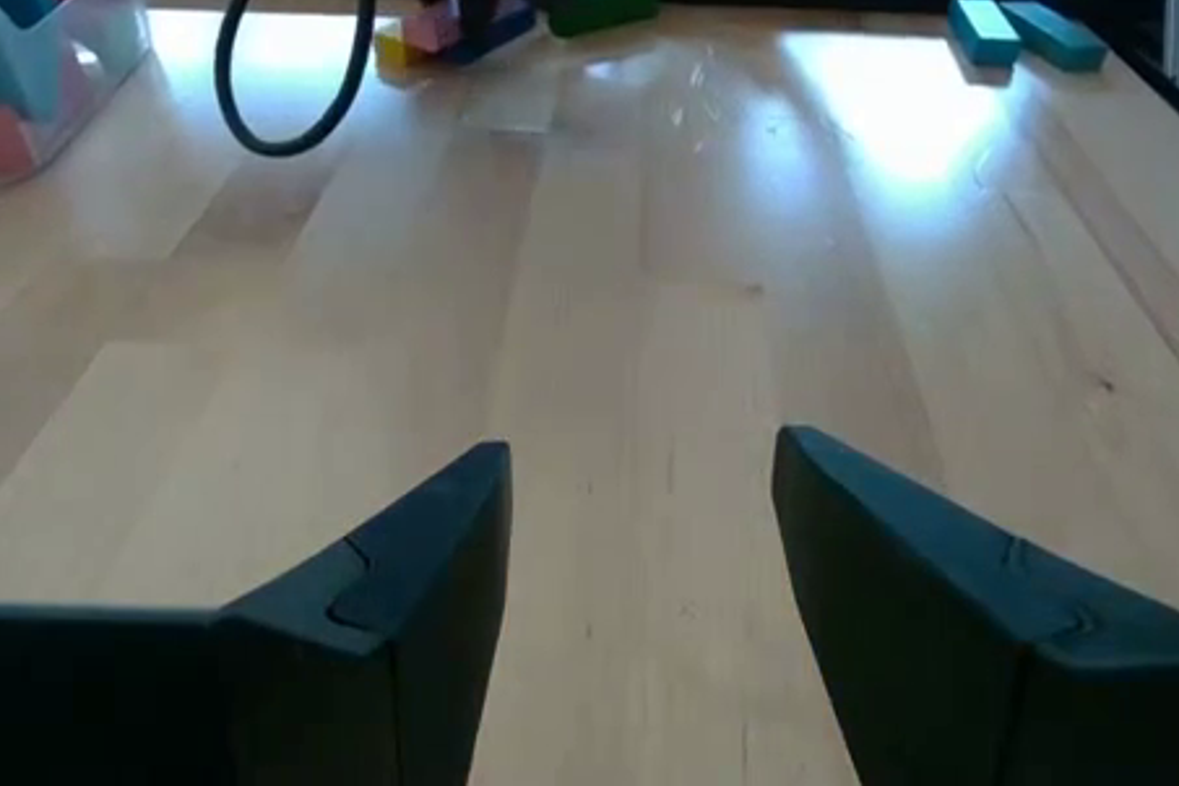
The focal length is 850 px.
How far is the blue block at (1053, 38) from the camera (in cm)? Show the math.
True span: about 6.6 cm
Edges: (1004, 12), (1101, 63)
Apparent span = sqrt((1101 - 1004)^2 + (63 - 12)^2) = 110 px
Depth = focal length * true span / apparent span = 850 * 6.6 / 110 = 51.0 cm
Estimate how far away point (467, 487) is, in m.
0.084
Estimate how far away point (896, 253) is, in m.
0.340
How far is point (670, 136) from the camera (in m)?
0.415
